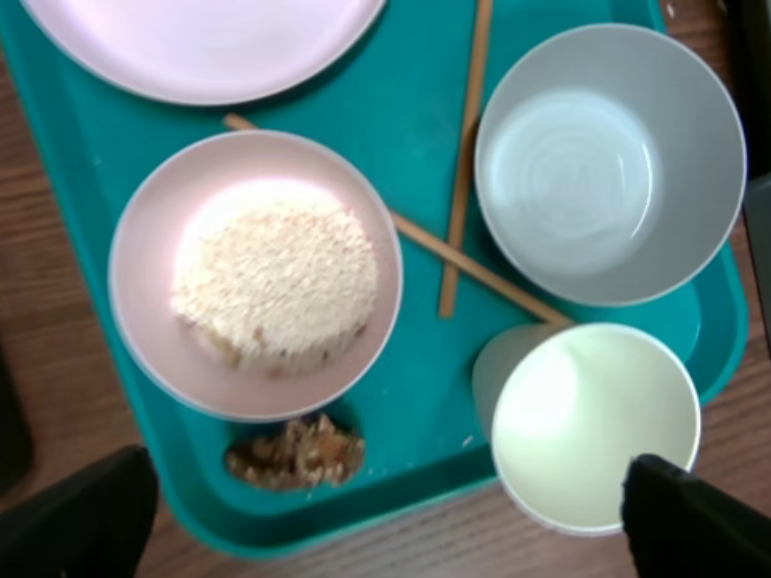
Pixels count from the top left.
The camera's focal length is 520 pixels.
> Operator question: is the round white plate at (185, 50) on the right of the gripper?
No.
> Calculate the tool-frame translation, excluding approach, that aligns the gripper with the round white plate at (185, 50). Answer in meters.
Left by 0.100 m / up by 0.066 m.
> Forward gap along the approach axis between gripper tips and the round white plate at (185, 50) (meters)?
Roughly 0.205 m.
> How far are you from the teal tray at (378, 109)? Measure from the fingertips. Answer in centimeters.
Roughly 20.7 cm.
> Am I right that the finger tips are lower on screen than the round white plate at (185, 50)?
Yes.
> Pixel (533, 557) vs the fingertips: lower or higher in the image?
Lower.
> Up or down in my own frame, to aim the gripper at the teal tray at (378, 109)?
Up.
